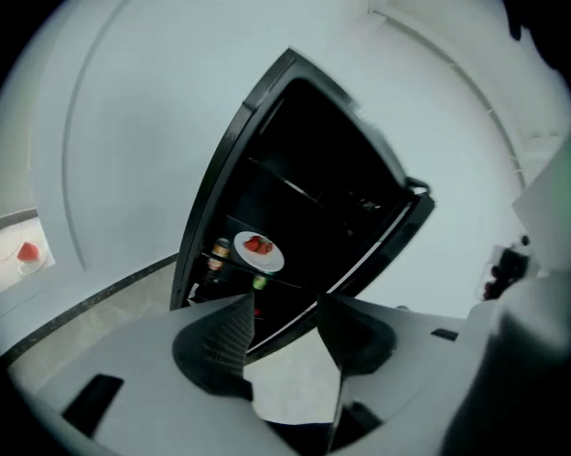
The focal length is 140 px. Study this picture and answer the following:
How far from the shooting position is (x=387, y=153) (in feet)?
0.64

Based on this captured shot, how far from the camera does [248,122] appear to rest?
14.7 cm

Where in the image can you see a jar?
(218,252)

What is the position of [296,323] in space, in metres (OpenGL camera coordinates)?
(0.034, -0.290, -0.371)

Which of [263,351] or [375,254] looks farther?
[263,351]

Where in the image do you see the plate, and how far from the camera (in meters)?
(261,261), 0.327 meters

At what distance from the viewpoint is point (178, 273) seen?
0.24m

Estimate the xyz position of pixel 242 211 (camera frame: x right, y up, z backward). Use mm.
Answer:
(-140, 53, -433)

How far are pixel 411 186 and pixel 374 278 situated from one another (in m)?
0.22

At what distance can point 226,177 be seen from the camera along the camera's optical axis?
177 mm

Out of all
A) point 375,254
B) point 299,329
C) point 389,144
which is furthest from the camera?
point 299,329

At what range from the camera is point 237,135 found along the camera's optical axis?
0.499 feet

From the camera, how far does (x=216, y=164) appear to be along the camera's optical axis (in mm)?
164

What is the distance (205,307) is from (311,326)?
15.51 inches

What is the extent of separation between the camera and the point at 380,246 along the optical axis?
26.5cm

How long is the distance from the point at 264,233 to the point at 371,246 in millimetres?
332

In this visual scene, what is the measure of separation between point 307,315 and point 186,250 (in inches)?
13.68

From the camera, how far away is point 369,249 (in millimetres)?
283

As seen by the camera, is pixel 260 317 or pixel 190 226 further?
pixel 260 317
